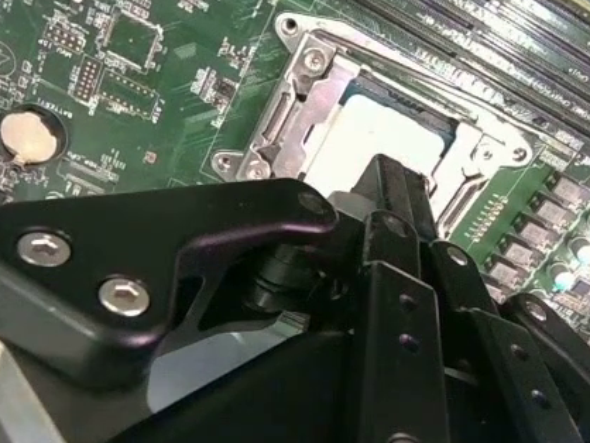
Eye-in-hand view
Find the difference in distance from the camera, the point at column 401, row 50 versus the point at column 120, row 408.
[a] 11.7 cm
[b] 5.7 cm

[a] 11.7 cm

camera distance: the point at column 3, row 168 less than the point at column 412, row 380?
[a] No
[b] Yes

[a] No

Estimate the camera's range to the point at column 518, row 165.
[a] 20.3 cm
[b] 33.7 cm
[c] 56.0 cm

[a] 20.3 cm

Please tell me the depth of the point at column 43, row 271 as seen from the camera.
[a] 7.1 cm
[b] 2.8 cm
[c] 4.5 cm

[a] 7.1 cm

